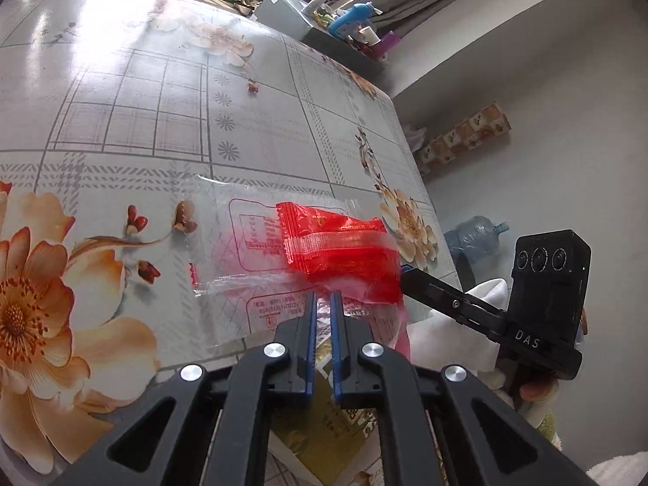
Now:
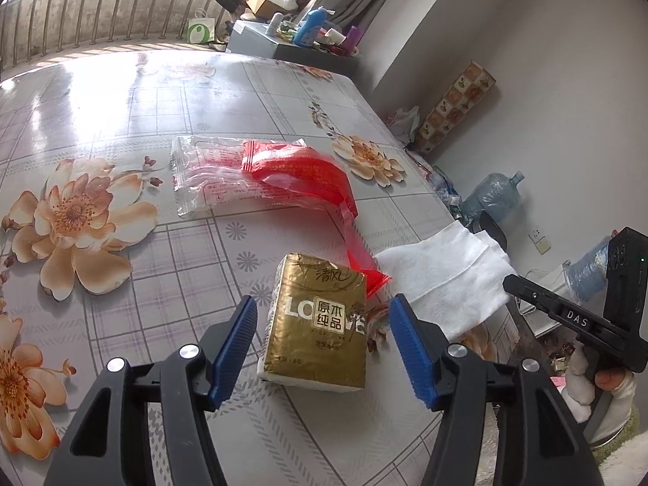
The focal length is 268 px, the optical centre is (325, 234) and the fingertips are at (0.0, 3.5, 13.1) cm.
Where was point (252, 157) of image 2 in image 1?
[301, 239]
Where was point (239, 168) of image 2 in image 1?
[285, 261]
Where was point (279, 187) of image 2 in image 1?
[345, 296]
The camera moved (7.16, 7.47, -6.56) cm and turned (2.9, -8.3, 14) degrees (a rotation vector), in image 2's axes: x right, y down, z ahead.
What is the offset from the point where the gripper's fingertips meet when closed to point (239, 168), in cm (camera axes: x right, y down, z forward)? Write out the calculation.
In image 1: (285, 261)
Lens distortion: small
Without the rotation = (285, 261) rotated by (-2.9, 8.3, -14) degrees = (333, 279)
Disparity in y = 279 - 168 = 111 px
Pixels from centre = 279 - 234 = 45 px
Depth = (focal length * move down - pixels from centre * move ahead) / disparity = (268 * 7.47 - 45 * (-6.56)) / 111 = (2001.96 - (-295.2)) / 111 = 2297.16 / 111 = 20.7 cm
Right of the camera ~ -7.1 cm
Down from the camera ~ -5.4 cm
Offset = (right, down, depth) - fingertips = (-7.1, -5.4, 20.7) - (0.0, 3.5, 13.1) = (-7.1, -8.9, 7.6) cm
If I closed now, would that point be between the fingertips? no
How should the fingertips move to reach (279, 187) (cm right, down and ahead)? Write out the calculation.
In image 1: (345, 296)
Lens distortion: small
Without the rotation = (345, 296) rotated by (-2.9, 8.3, -14) degrees = (402, 300)
Disparity in x = 402 - 279 = 123 px
Pixels from centre = 402 - 325 = 77 px
Depth = (focal length * move right - pixels from centre * move ahead) / disparity = (268 * 7.16 - 77 * (-6.56)) / 123 = (1918.88 - (-505.12)) / 123 = 2424 / 123 = 19.7 cm
Right of the camera = (x - centre x) * depth / focal length = (279 - 325) * 19.7 / 268 = -3.4 cm
Down from the camera = (y - centre y) * depth / focal length = (187 - 234) * 19.7 / 268 = -3.5 cm
Offset = (right, down, depth) - fingertips = (-3.4, -3.5, 19.7) - (0.0, 3.5, 13.1) = (-3.4, -7.0, 6.6) cm
If I closed now, would that point be between the fingertips? no
